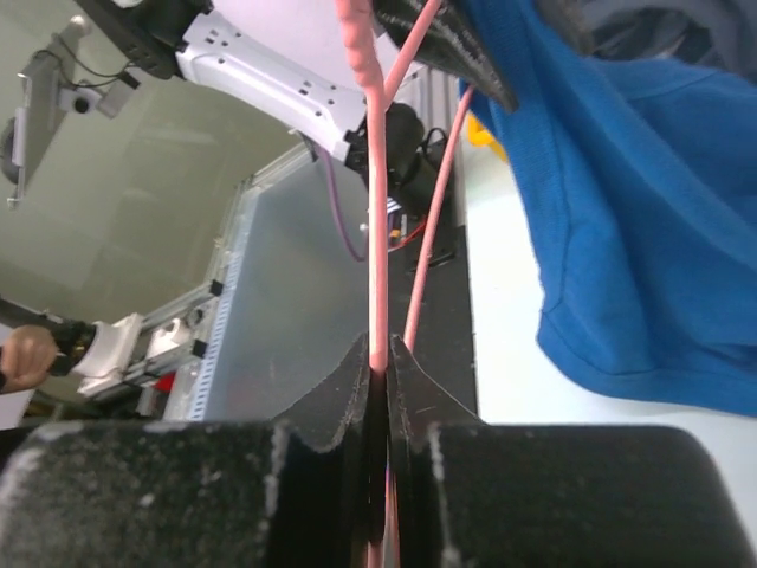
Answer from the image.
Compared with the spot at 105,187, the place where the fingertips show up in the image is lower.
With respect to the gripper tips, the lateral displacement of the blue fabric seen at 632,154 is 0.117 m to the right.
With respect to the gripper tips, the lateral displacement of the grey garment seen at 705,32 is 0.251 m to the right.
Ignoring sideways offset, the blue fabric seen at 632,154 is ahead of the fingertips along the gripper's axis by 0.101 m.
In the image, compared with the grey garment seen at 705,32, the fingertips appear lower.
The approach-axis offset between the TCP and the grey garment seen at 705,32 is 0.296 m.
